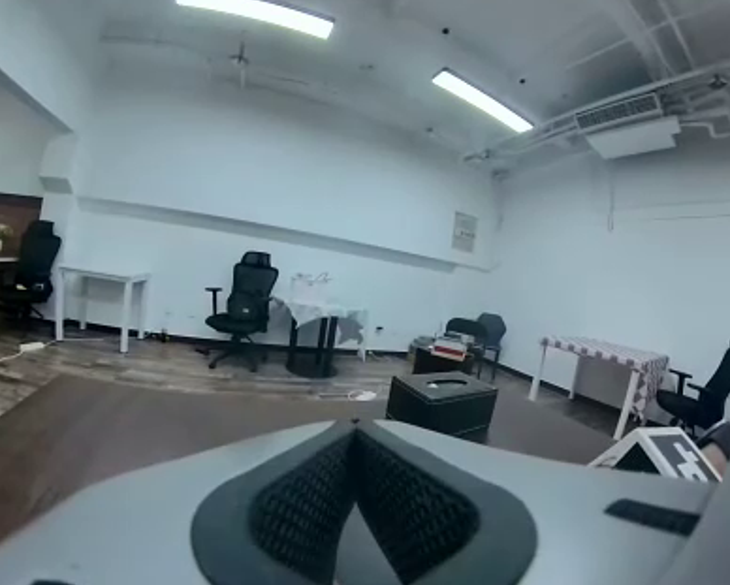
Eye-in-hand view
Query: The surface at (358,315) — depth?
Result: approx. 284.0 centimetres
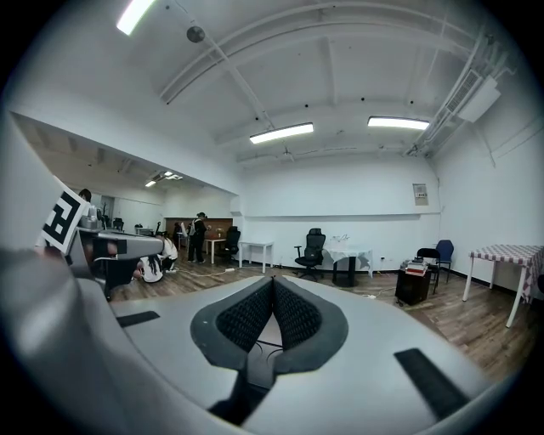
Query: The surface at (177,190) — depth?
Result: approx. 604.2 centimetres
